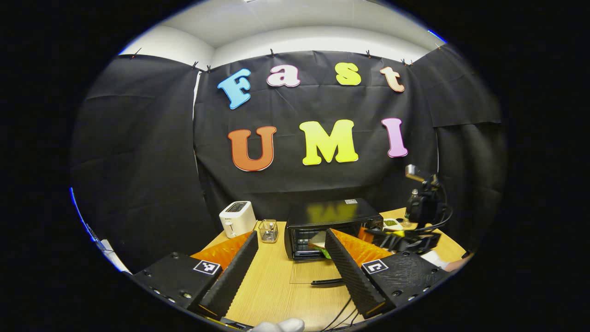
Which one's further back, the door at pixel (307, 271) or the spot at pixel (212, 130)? the spot at pixel (212, 130)
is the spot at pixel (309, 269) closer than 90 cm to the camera yes
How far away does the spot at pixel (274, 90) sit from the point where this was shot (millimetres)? 825 mm
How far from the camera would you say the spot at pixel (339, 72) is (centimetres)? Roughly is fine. 79 cm
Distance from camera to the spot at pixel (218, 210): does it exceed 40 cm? yes
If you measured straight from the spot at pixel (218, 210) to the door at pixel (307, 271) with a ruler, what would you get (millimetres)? 758 mm
